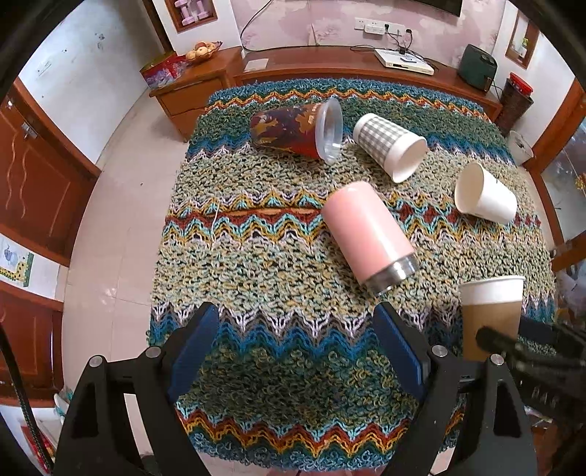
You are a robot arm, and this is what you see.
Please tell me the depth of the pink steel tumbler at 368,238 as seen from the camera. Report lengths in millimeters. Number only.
193

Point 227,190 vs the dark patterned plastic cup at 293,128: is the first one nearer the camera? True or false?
false

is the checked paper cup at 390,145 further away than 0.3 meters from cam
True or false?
false

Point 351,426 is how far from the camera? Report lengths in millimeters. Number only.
183

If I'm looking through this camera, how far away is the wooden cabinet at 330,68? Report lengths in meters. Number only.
0.904

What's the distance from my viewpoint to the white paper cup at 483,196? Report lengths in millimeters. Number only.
193

